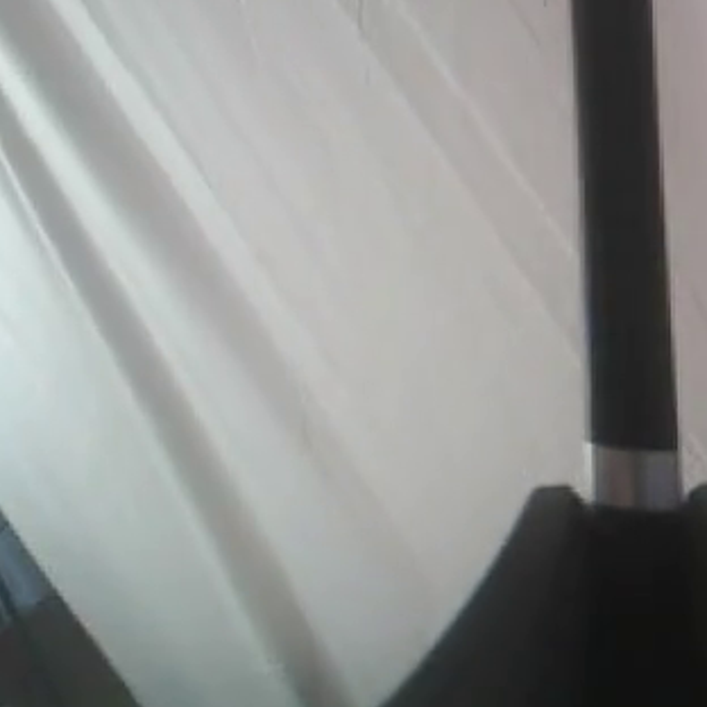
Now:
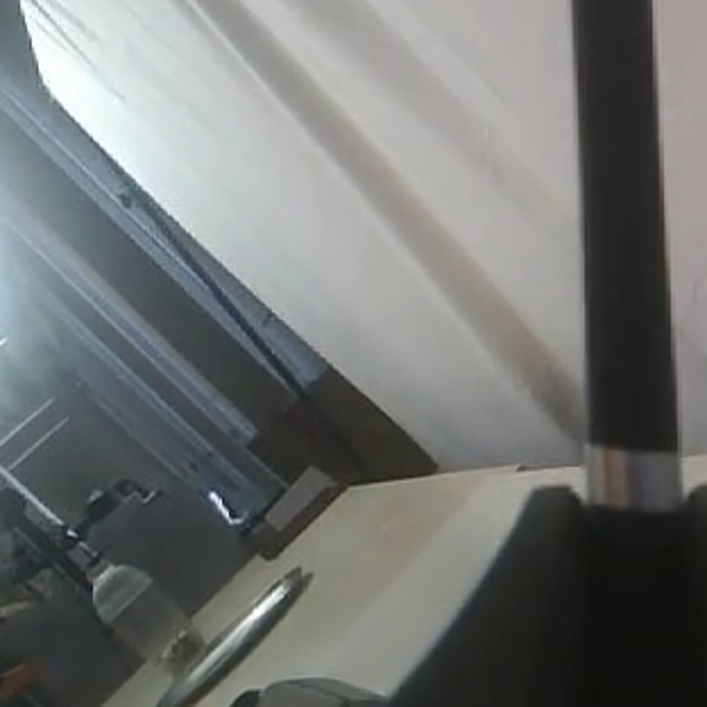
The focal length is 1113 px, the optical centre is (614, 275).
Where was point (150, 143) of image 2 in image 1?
out of view
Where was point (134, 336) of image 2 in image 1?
out of view
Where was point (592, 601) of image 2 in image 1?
on the gripper
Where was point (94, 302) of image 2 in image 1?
out of view
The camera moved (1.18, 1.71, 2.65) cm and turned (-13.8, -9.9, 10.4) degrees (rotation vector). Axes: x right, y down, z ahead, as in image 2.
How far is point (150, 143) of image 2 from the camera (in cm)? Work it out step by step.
In image 1: out of view, so can't triangulate
Estimated depth ≈ 166.4 cm
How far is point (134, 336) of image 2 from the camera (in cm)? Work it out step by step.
In image 1: out of view, so can't triangulate
Estimated depth ≈ 248.8 cm
